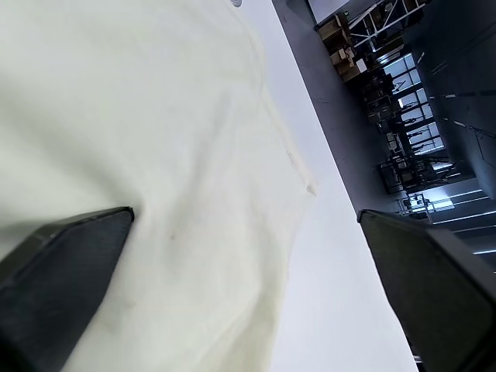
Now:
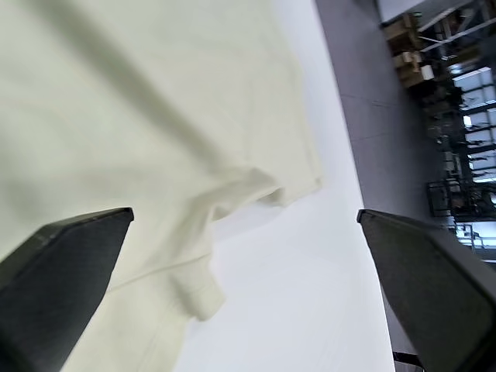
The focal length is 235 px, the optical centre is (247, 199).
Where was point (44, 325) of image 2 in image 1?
on the gripper
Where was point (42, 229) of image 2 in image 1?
on the gripper
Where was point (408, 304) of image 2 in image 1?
on the gripper
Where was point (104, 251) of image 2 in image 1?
on the gripper
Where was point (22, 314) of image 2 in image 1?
on the gripper
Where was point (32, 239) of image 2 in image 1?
on the gripper
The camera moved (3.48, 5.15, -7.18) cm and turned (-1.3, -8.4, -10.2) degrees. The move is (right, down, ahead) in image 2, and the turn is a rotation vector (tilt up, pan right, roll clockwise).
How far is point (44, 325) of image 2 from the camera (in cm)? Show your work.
Same point in image 1: it moves with the camera, so can't triangulate
Depth ≈ 5.5 cm
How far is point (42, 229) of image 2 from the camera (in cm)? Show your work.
Same point in image 1: it moves with the camera, so can't triangulate
Depth ≈ 6.3 cm
